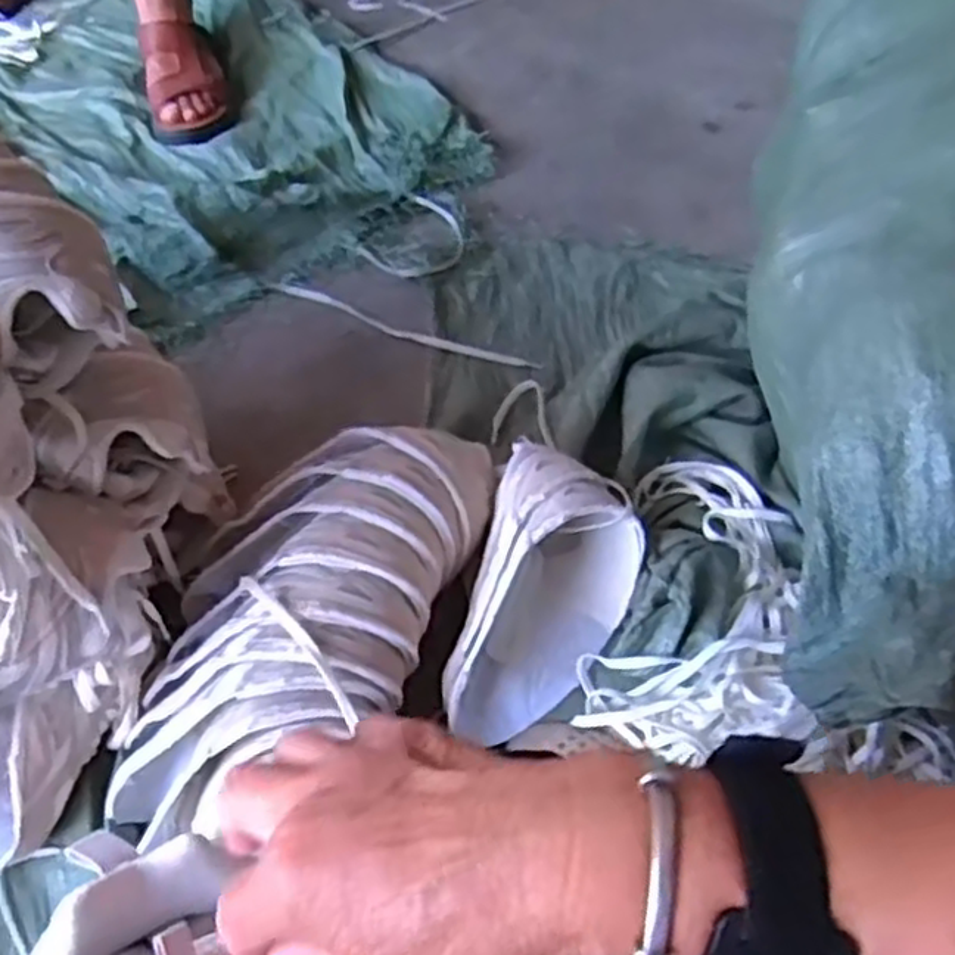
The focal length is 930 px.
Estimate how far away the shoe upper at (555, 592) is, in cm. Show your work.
Edges: (572, 457), (487, 746)
Actual span ≈ 25.3 cm
Apparent span = √((572 - 487)² + (746 - 457)²) = 301 px
Distance from the camera = focal length · actual span / apparent span = 930 · 25.3 / 301 = 78.2 cm
